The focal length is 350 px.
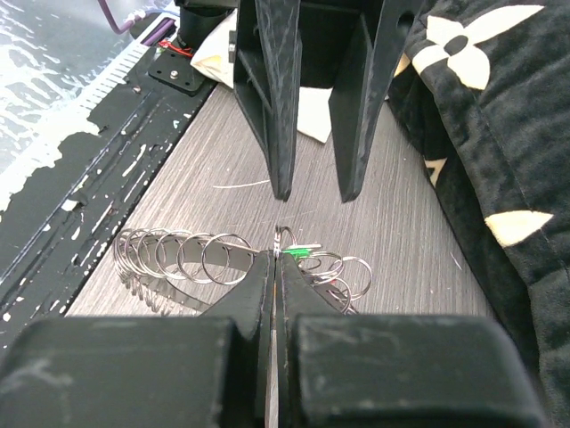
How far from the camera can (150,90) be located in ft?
1.470

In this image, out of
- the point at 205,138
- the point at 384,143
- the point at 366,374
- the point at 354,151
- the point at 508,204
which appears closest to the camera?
the point at 366,374

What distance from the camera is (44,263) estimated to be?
0.320m

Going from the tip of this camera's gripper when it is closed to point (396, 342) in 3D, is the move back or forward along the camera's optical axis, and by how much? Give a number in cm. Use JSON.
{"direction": "back", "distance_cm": 11.6}

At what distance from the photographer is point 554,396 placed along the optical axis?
277 millimetres

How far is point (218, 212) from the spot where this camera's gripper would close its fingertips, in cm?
25.1

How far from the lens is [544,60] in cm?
36.0

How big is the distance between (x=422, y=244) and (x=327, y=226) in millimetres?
127

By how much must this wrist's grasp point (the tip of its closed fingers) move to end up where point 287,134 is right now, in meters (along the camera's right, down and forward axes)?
(0.005, -0.054, 0.003)

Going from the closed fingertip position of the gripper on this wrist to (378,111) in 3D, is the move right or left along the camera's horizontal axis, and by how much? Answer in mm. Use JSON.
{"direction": "right", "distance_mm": 46}

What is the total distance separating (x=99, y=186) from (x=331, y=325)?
1.284ft

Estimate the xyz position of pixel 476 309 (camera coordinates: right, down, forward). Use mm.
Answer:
(232, 108, 410)

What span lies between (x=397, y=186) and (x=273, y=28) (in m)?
0.374

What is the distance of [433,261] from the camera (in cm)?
42.9

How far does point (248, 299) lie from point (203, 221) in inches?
11.73

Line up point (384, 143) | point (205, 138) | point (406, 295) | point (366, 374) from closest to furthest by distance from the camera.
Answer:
1. point (366, 374)
2. point (406, 295)
3. point (205, 138)
4. point (384, 143)

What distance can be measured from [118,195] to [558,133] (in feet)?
1.460

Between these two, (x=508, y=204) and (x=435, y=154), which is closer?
(x=508, y=204)

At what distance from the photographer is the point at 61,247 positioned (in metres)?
0.330

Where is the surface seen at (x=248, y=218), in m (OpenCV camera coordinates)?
(-0.035, 0.001, 0.396)

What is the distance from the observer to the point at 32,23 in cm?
45.4

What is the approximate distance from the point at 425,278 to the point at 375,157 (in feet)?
0.589

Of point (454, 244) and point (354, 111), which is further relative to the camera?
point (454, 244)

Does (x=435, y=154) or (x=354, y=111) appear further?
(x=435, y=154)

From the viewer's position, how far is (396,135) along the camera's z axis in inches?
20.69

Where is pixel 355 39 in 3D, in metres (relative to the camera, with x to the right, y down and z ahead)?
(0.036, -0.085, 0.166)

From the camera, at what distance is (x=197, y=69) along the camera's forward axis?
47.0 centimetres
